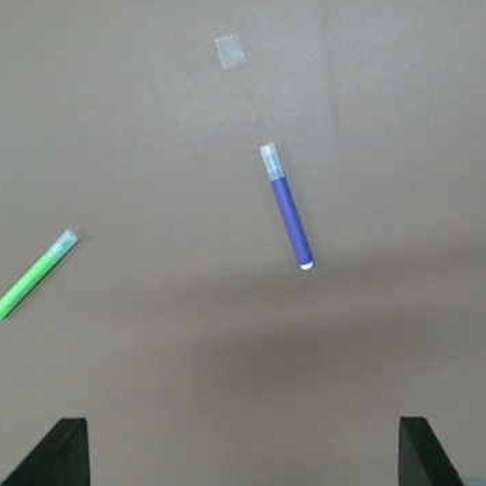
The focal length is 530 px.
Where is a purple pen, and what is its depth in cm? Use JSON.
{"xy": [268, 150], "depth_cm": 52.8}
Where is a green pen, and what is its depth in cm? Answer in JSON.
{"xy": [45, 264], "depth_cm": 55.4}
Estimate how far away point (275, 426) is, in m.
0.575
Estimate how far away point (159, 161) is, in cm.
54.1
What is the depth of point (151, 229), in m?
0.551
